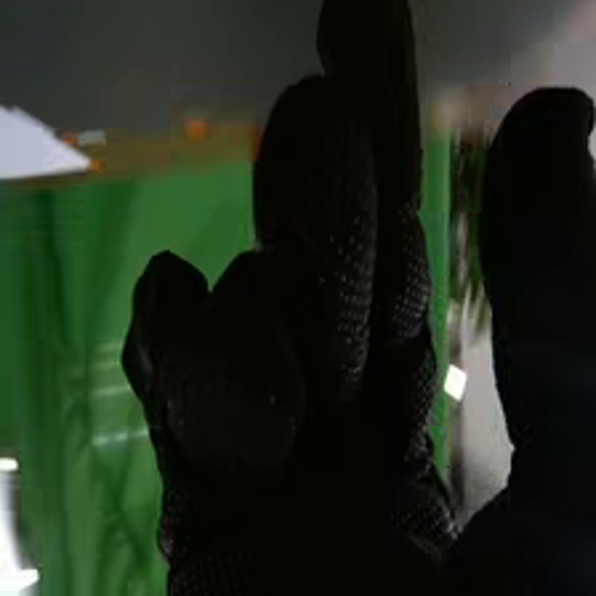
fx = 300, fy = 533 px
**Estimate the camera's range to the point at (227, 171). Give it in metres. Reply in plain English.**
The distance between the lens and the point at (227, 171) is 1.30 metres.

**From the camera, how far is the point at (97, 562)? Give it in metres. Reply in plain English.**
The point at (97, 562) lies at roughly 1.22 metres from the camera.

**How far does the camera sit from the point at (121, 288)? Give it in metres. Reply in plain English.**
The point at (121, 288) has a depth from the camera of 1.22 metres.

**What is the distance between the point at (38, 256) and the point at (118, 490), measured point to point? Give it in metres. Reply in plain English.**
A straight line from the point at (38, 256) to the point at (118, 490) would be 0.60 metres long.

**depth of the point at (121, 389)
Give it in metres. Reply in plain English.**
From the viewpoint of this photo, the point at (121, 389) is 1.22 metres away.

